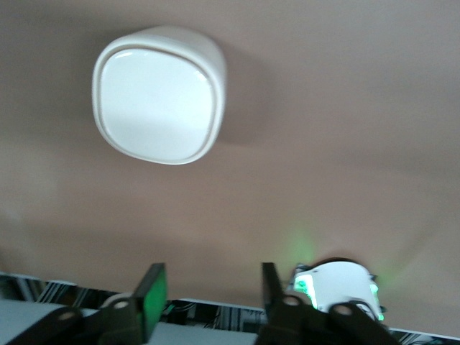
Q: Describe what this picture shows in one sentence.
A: A black gripper with a green inner pad reaches over a plain tan-pink surface holding a white rounded object, with another white object giving off a green glow near the bottom right.
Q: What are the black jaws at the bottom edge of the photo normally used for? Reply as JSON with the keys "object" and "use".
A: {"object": "gripper jaws", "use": "grasping and holding objects"}
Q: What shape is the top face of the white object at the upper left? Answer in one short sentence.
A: It is a square with rounded corners.
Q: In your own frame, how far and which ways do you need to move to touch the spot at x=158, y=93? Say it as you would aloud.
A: left by sixty-four millimetres, up by one hundred fifteen millimetres and forward by one hundred thirty-one millimetres
